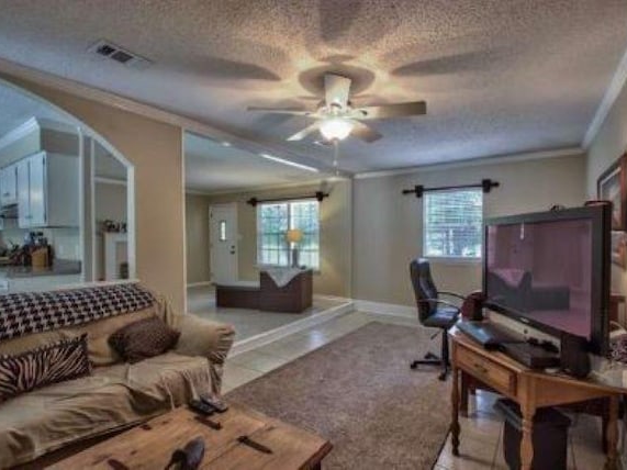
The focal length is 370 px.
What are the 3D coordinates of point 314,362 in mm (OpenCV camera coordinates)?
(14, 1243, 3546)

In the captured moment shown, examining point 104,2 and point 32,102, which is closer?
point 104,2

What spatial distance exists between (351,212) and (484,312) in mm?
3885

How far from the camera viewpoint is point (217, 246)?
8365mm

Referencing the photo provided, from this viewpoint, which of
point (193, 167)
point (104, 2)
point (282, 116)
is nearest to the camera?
point (104, 2)

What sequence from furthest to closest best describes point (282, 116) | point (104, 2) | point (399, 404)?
point (282, 116) → point (399, 404) → point (104, 2)

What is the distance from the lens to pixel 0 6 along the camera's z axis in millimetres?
1706

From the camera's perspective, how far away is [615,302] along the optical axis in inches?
88.8

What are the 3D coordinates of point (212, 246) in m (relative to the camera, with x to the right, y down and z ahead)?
(-2.32, 0.27, 8.49)

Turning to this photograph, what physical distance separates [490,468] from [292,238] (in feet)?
16.2

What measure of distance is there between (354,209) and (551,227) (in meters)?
4.48

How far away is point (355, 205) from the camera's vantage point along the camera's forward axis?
614 cm

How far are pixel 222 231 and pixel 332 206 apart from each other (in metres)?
3.02

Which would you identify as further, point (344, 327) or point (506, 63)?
point (344, 327)

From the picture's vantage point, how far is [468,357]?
1984 millimetres

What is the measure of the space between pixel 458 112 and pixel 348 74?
123 centimetres

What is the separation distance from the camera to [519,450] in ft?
5.47

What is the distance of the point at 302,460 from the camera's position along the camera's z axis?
1355 mm

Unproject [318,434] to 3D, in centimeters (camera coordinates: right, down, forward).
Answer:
(4, 127, 233)

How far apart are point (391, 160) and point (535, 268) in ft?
11.2

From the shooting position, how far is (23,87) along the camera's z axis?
2.36m

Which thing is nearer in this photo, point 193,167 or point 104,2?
point 104,2

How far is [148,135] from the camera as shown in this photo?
3.04 m
